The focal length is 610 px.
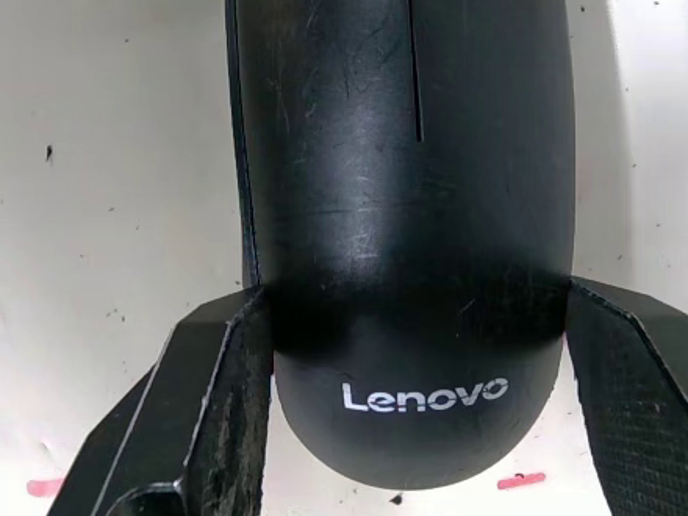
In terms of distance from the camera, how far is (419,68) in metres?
0.083

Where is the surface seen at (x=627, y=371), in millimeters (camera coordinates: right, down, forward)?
(35, 14, 75)

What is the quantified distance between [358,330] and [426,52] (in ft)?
0.129

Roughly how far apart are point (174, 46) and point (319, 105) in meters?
0.044

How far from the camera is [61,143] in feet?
0.387

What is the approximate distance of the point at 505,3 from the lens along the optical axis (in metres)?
0.087

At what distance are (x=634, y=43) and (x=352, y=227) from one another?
0.075 metres

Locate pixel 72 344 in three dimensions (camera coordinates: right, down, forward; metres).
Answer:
(-0.056, 0.018, 0.127)

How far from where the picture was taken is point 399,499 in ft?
0.444

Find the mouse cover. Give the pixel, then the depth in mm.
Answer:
(405, 129), 83 mm

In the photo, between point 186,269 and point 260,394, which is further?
point 186,269

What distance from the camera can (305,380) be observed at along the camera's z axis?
0.093m

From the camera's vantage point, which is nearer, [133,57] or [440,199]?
[440,199]

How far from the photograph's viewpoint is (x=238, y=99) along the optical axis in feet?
0.366

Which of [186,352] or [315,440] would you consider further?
[315,440]

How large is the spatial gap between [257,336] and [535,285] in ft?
0.135

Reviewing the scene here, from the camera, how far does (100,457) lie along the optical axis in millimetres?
61

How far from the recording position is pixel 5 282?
0.123 metres
